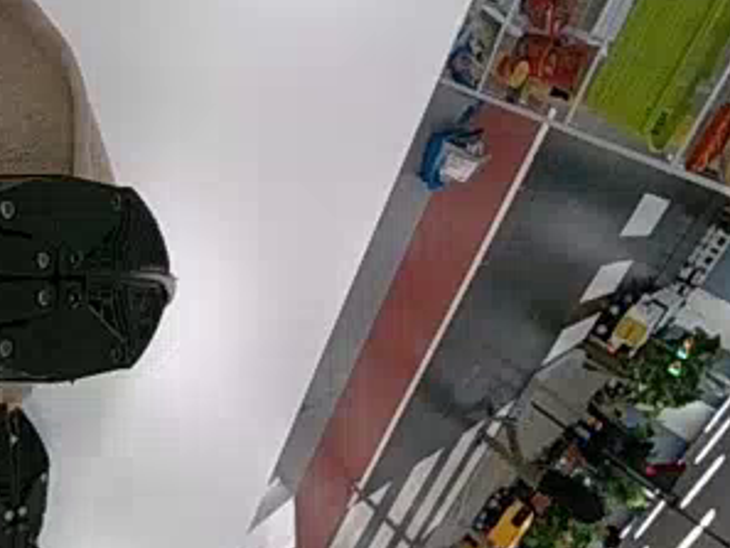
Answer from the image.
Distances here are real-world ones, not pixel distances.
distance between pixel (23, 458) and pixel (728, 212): 13.1 m
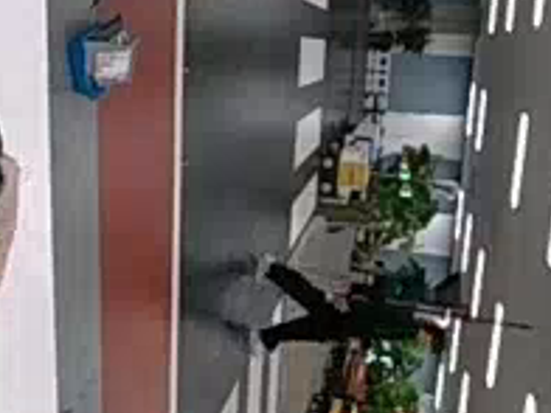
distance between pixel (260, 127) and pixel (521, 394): 4.5 m
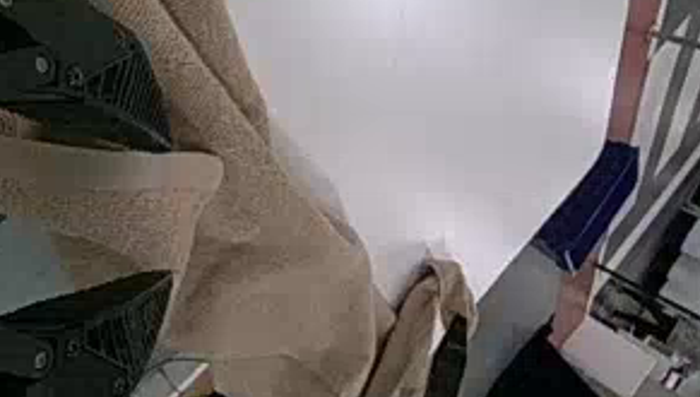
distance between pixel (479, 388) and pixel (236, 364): 4.5 m
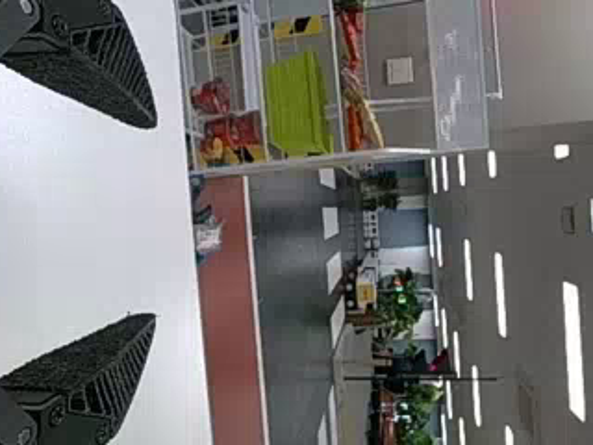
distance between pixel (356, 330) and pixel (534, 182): 5.8 m
